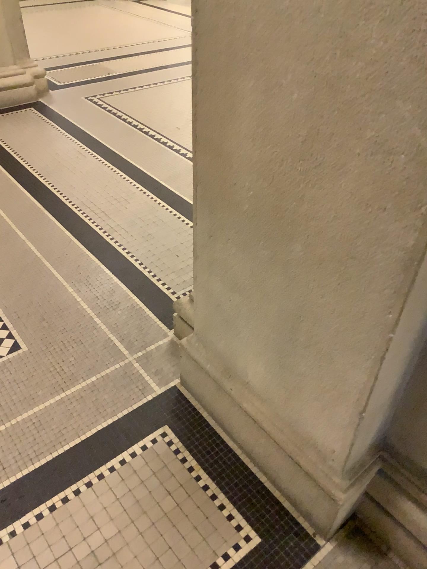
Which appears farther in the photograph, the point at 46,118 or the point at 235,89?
the point at 46,118

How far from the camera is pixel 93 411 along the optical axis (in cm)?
166

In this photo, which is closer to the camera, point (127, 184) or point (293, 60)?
point (293, 60)

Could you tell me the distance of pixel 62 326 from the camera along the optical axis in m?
1.98

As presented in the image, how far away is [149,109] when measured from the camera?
4055mm

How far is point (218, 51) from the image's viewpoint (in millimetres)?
967

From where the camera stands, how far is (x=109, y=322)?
2.01 meters

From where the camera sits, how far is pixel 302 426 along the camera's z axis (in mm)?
1265

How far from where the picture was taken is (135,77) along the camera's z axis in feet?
15.8

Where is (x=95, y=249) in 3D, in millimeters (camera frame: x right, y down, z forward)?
(-602, -152, 2426)

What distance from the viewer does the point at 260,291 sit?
3.91 feet

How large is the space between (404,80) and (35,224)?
2295mm

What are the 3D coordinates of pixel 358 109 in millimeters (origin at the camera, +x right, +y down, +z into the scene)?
(236, -275, 765)

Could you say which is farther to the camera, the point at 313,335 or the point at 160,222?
the point at 160,222

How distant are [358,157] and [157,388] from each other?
121 cm

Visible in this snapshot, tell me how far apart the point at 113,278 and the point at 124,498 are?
108cm

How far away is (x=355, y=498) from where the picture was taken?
1.32 metres

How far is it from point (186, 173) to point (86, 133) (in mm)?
1057

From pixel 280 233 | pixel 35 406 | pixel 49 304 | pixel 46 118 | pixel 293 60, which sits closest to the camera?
pixel 293 60

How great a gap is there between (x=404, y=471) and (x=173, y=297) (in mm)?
1147

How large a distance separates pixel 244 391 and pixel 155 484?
0.40 metres

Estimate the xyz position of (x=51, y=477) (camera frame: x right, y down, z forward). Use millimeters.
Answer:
(-502, 621, 1466)

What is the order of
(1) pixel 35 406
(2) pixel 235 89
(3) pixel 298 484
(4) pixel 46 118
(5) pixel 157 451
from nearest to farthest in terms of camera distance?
(2) pixel 235 89 → (3) pixel 298 484 → (5) pixel 157 451 → (1) pixel 35 406 → (4) pixel 46 118
